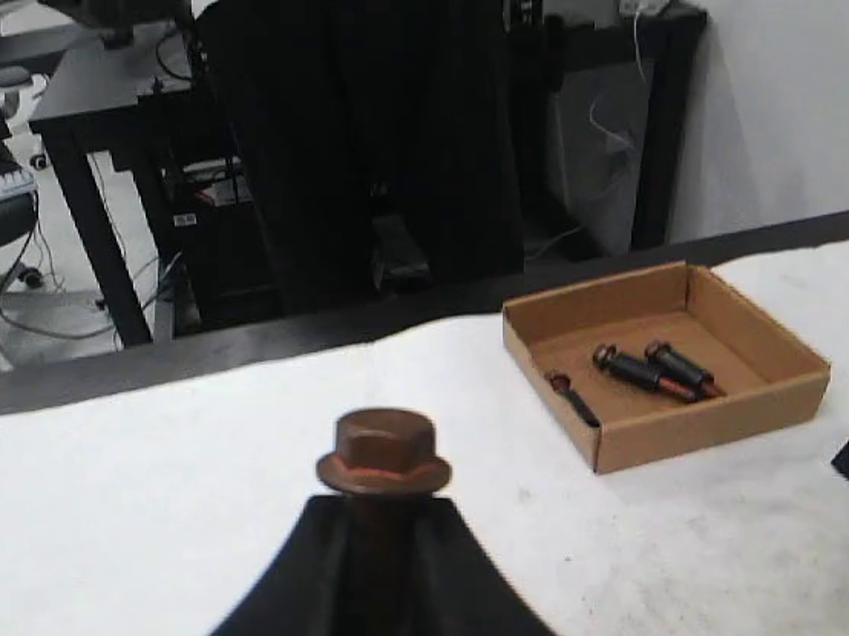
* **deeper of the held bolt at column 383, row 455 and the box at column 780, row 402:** the box
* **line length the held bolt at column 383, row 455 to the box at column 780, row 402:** 17.0in
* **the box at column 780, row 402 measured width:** 6.6in
